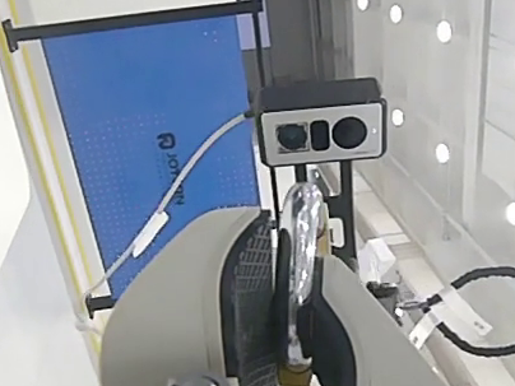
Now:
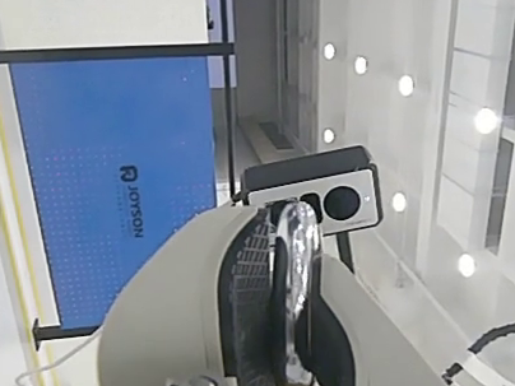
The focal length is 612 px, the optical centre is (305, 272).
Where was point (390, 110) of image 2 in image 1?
[429, 58]
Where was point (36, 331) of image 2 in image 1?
[89, 302]
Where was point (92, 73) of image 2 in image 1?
[122, 42]
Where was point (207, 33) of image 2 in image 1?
out of view
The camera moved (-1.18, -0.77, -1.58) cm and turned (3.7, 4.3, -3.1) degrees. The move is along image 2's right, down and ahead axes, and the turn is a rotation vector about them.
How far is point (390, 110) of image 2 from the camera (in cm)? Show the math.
Same point in image 1: (429, 58)
Lens distortion: small
With the camera's turn undone = (429, 58) rotated by (-3.7, -4.3, 3.1) degrees = (390, 109)
Parallax in y = 109 - 110 = -1 px, too small to triangulate
Depth by eye ≈ 718.4 cm
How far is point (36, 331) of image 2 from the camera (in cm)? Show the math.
Same point in image 1: (89, 302)
Lens distortion: small
With the camera's turn undone = (89, 302) rotated by (-3.7, -4.3, 3.1) degrees = (32, 330)
Parallax in x = 32 - 36 = -4 px, too small to triangulate
Depth by eye ≈ 338.3 cm
